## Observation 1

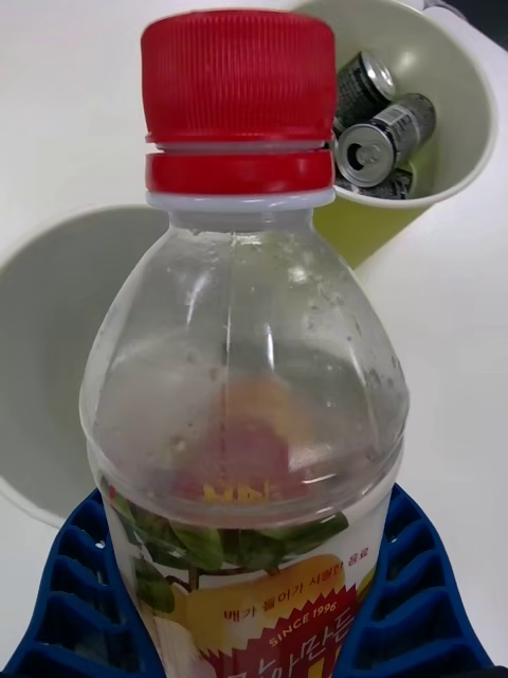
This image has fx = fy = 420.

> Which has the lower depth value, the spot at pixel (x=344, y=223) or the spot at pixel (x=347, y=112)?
spot at pixel (x=344, y=223)
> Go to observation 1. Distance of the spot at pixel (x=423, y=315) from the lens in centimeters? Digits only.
53.2
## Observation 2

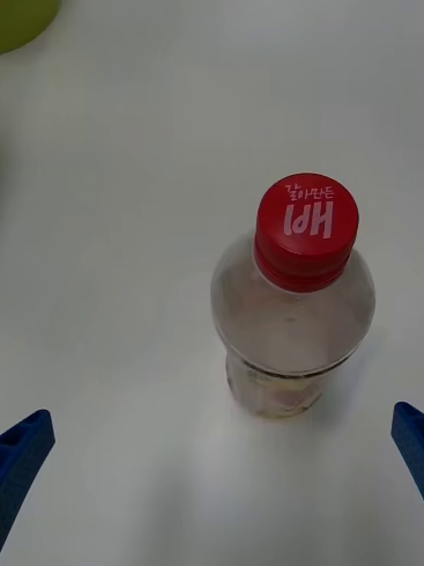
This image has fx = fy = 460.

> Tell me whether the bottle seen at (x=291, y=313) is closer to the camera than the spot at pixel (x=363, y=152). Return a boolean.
true
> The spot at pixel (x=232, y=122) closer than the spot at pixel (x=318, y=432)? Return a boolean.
false
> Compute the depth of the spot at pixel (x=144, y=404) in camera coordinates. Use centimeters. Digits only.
32.2
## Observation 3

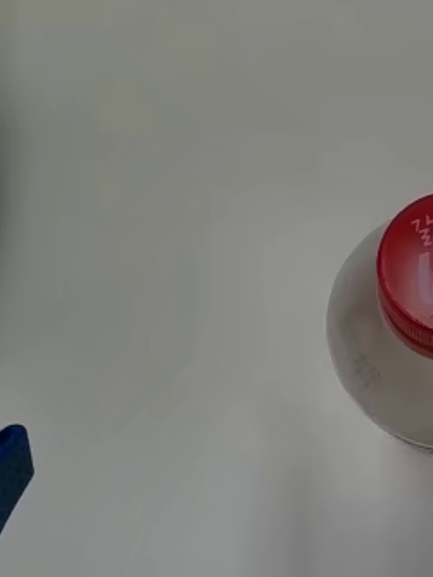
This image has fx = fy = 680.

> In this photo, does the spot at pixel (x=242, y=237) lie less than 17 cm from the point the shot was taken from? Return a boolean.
false
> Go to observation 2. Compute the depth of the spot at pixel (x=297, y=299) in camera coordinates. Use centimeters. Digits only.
15.8
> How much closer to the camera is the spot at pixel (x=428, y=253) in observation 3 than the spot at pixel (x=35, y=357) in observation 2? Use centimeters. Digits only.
21.8
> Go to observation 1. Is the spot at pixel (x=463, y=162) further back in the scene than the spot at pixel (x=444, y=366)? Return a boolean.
false
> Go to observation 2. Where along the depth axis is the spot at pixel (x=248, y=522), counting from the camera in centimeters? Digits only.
28.5
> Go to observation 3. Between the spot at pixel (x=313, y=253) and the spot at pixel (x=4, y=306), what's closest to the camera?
spot at pixel (x=313, y=253)
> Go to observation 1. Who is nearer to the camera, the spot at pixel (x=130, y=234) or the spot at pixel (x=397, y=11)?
spot at pixel (x=130, y=234)
